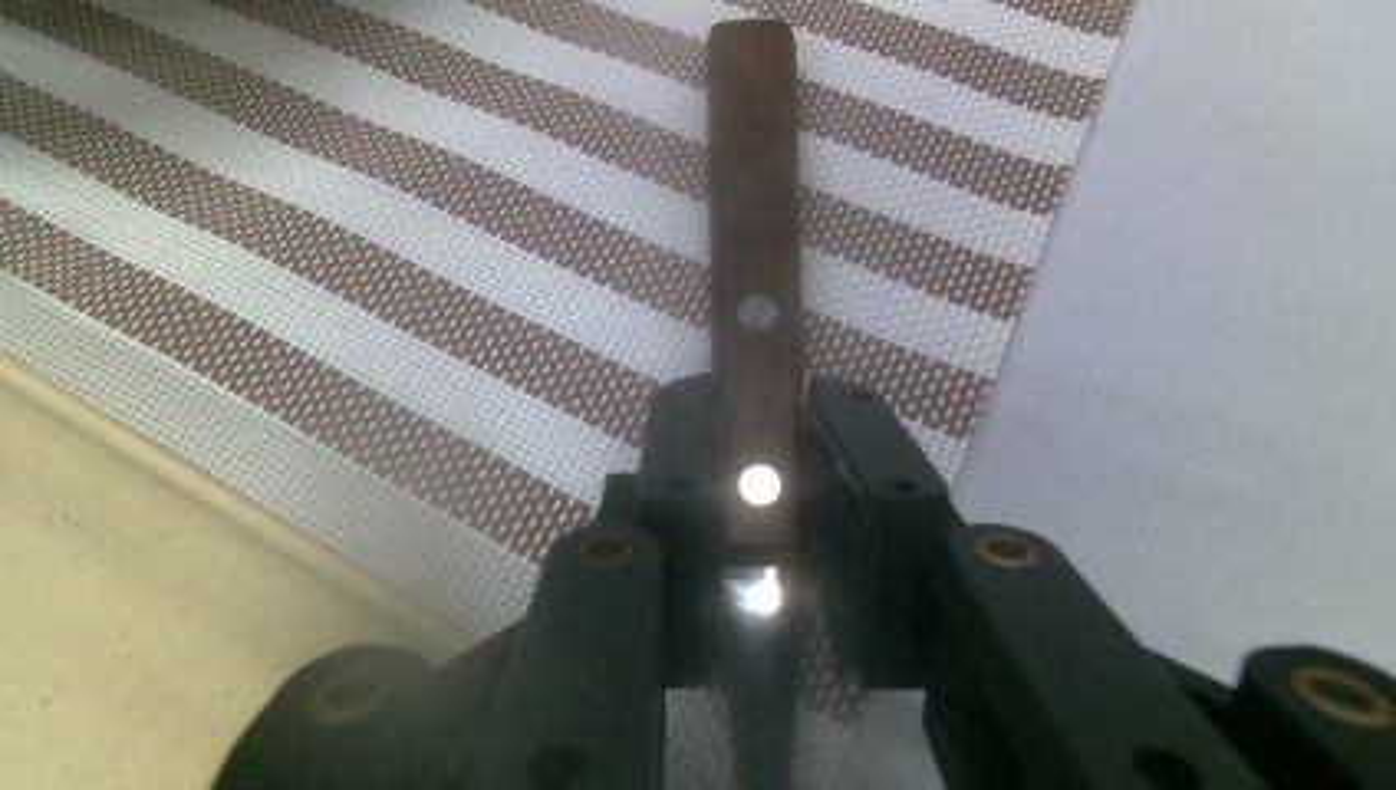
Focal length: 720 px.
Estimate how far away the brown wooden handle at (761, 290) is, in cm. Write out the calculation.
Actual size ≈ 1.1 cm
Opposite edges: (711, 292), (797, 290)
Apparent size = √((797 − 711)² + (292 − 290)²) = 86 px
Distance from the camera = focal length × actual size / apparent size = 720 × 1.1 / 86 = 9.2 cm
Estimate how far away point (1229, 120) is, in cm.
12.8
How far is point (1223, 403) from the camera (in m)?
0.110
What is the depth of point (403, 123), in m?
0.136
